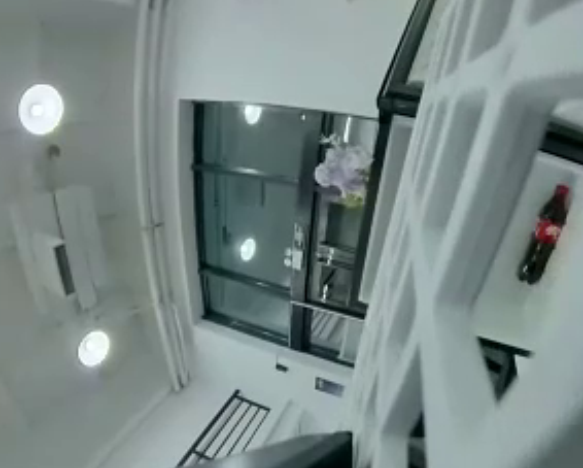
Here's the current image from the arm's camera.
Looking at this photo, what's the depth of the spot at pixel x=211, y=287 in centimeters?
Roughly 519 cm
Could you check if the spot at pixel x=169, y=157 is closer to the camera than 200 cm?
No
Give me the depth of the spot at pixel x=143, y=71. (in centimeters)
Roughly 387 cm
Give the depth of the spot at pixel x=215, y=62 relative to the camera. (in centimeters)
Roughly 378 cm
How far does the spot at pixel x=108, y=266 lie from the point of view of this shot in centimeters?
Roughly 440 cm
